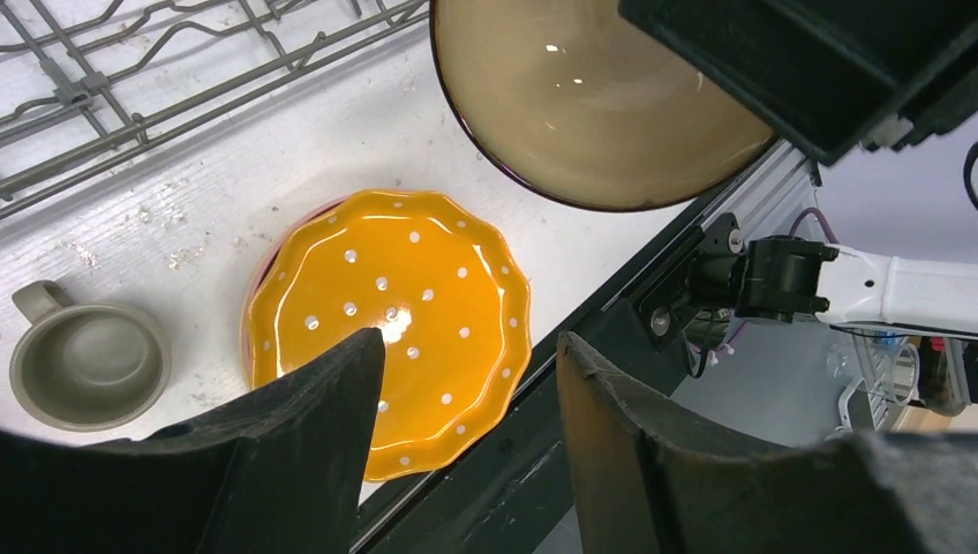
To extend this photo's scene beyond the gripper, continuing away from the grey-green cup at 90,364, should I add canvas on the right or left edge?
right
Is the grey-green cup at 90,364 more or less of a hazard to an arm working on the left side of the view than to one on the right?
more
